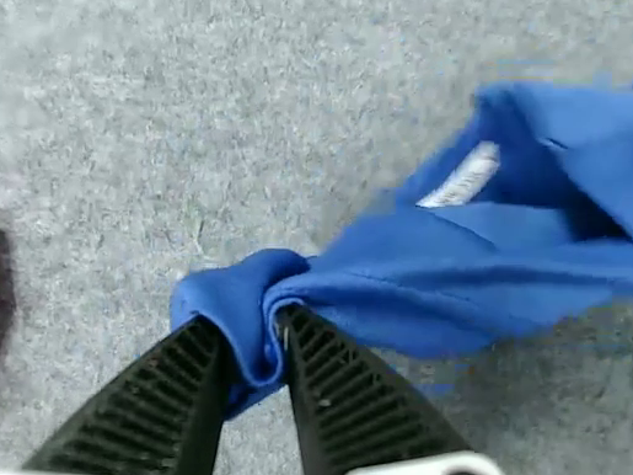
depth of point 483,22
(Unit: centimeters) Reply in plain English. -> The distance between the lens and point 483,22 is 28.7 cm.
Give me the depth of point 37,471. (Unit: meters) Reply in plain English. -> From the viewpoint of this photo, point 37,471 is 0.077 m away.
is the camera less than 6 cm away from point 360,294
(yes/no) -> no
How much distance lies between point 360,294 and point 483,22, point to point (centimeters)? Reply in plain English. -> The real-world distance between point 360,294 and point 483,22 is approximately 20.5 cm.
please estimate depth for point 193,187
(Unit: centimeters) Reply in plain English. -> The camera sees point 193,187 at a depth of 25.5 cm.
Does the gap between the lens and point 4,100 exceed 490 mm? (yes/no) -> no
